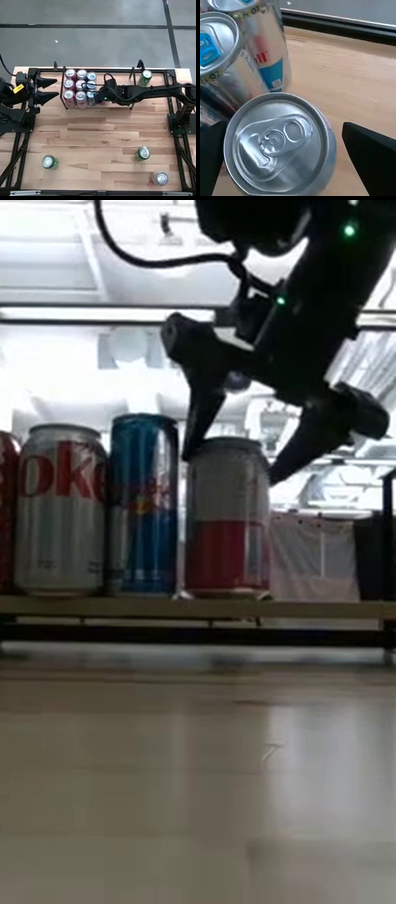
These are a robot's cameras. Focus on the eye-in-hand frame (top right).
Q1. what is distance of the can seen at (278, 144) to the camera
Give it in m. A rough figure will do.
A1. 0.09 m

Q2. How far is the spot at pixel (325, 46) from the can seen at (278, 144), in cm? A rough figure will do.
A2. 26 cm

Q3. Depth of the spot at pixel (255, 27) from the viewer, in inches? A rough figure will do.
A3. 5 in

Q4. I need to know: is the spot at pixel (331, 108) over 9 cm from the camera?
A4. yes

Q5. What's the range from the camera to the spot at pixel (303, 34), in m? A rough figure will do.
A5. 0.33 m

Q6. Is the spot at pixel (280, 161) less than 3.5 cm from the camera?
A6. no

